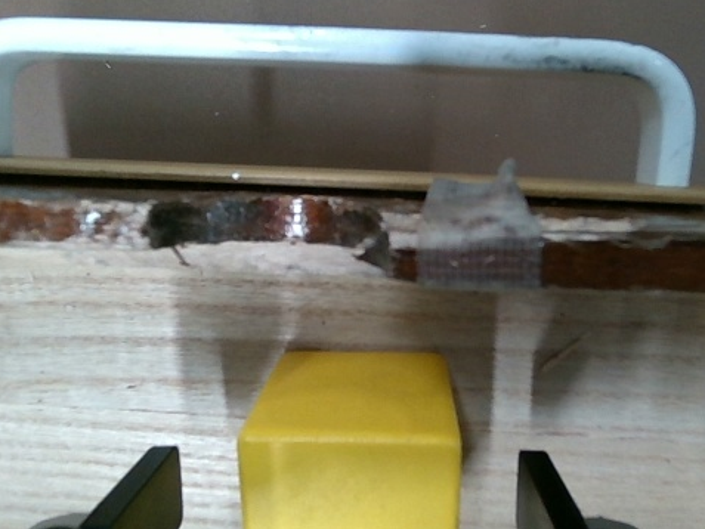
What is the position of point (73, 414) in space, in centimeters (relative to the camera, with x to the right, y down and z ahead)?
(-8.8, 4.8, 18.8)

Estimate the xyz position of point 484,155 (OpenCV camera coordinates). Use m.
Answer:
(0.062, -0.051, 0.265)

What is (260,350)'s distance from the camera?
0.176 metres

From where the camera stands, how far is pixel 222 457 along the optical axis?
0.615ft

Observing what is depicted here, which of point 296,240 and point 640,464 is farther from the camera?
point 640,464

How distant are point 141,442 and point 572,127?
0.218 meters

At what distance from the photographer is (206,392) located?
0.595 feet

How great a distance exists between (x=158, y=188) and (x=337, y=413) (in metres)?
0.065

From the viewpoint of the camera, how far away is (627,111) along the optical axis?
0.251m

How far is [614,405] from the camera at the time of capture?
171mm

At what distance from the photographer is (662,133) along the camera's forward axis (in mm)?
121

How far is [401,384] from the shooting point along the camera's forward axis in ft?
0.493

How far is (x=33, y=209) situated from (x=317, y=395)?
7.7 cm

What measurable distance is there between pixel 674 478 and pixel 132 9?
0.946ft

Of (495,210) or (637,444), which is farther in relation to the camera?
(637,444)

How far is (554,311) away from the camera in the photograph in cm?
16.3

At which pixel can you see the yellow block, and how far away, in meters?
(351, 475), 0.128 meters

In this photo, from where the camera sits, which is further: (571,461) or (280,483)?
(571,461)
